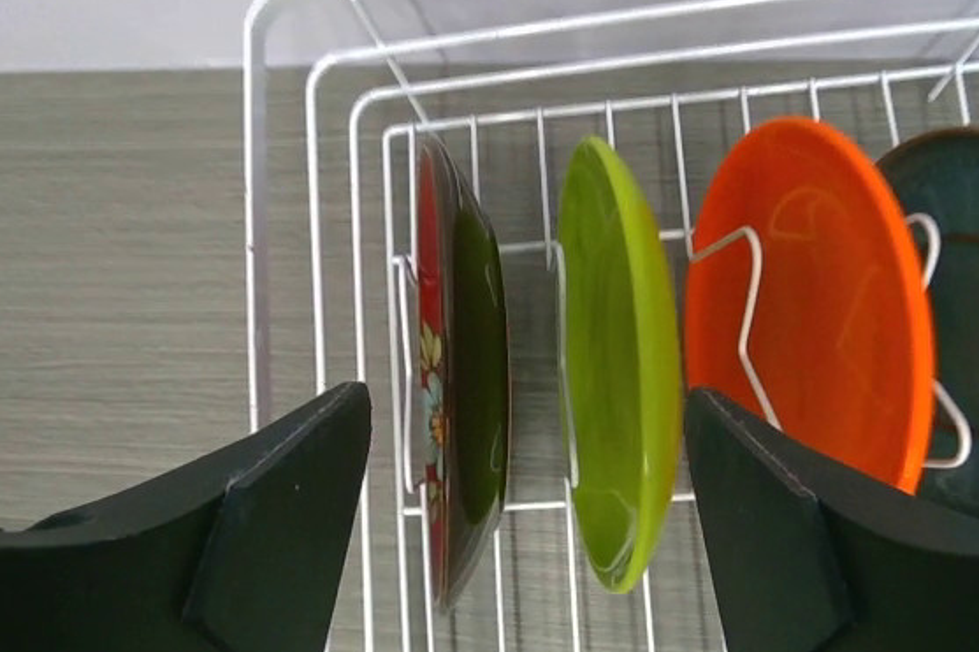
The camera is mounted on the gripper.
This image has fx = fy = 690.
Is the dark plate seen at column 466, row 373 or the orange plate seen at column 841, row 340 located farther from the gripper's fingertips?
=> the orange plate
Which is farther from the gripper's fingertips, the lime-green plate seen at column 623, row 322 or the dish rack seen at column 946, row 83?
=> the dish rack
